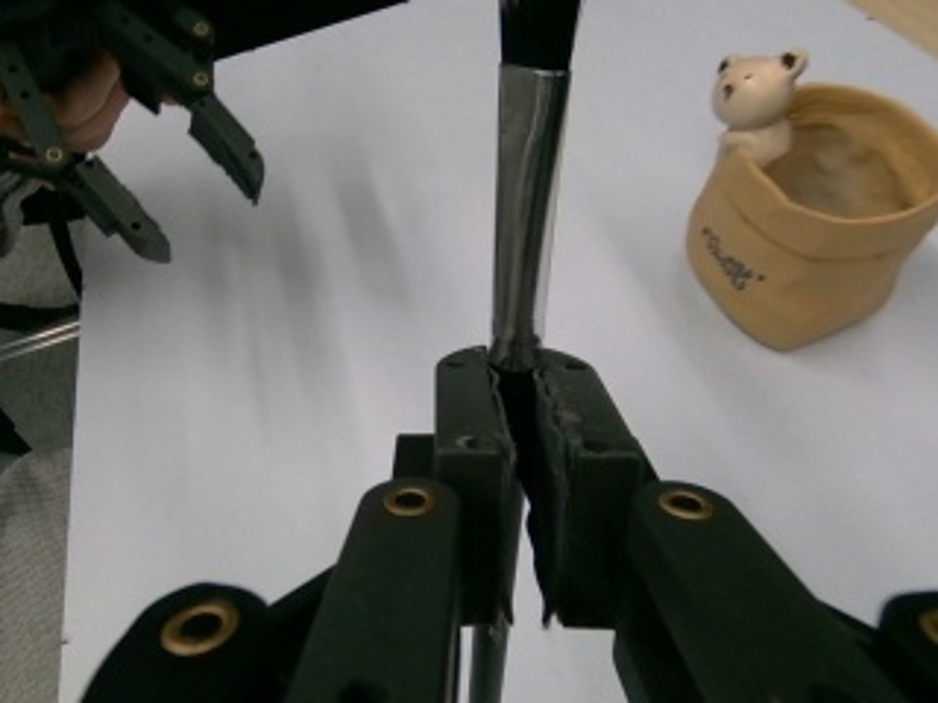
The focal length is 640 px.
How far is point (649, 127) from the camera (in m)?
0.367
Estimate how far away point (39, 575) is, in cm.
34.0
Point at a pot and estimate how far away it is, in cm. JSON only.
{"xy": [822, 221], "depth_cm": 21.1}
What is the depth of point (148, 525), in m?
0.277
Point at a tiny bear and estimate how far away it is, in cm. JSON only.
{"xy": [754, 98], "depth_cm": 21.9}
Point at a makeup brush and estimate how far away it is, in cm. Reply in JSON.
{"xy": [529, 206], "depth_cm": 8.3}
